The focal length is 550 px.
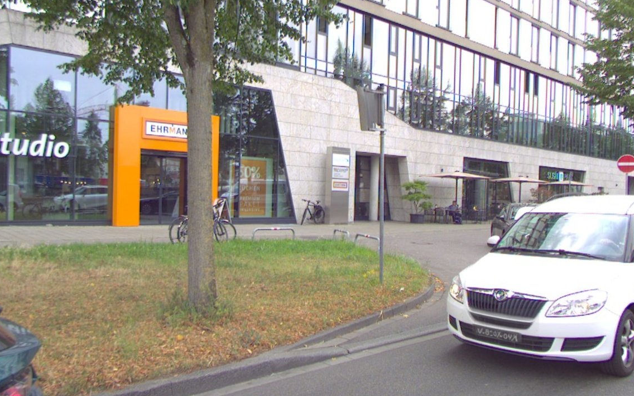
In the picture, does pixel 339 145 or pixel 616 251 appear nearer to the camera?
pixel 616 251

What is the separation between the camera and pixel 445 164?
32.0 m

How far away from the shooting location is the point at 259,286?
7781 millimetres

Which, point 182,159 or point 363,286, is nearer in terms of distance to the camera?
point 363,286

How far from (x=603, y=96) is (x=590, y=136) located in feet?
92.6

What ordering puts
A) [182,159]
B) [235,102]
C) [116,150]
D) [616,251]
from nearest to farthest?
[616,251] < [116,150] < [182,159] < [235,102]

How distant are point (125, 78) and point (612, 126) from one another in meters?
49.9

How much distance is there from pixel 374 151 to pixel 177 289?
890 inches

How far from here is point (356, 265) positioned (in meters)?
10.7

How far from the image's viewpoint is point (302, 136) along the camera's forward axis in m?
24.5

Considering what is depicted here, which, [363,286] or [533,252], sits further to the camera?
[363,286]

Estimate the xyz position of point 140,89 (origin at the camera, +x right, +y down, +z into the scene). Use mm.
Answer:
(-2959, -1747, 9172)

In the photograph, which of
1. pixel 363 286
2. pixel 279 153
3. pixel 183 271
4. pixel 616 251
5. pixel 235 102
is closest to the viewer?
pixel 616 251

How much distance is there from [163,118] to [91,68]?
9.77 meters

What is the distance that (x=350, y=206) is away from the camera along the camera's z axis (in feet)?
87.5

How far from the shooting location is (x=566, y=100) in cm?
4307

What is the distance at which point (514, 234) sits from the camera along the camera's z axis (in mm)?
6464

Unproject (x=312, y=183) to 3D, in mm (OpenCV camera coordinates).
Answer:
(-249, -632, 24905)

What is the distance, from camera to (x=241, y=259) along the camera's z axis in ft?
34.5

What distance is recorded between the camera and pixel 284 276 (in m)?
8.97

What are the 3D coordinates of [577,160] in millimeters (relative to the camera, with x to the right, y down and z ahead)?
(20253, -2778, 44178)

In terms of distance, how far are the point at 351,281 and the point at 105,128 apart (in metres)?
12.8

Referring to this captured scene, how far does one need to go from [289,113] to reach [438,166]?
11.2 m
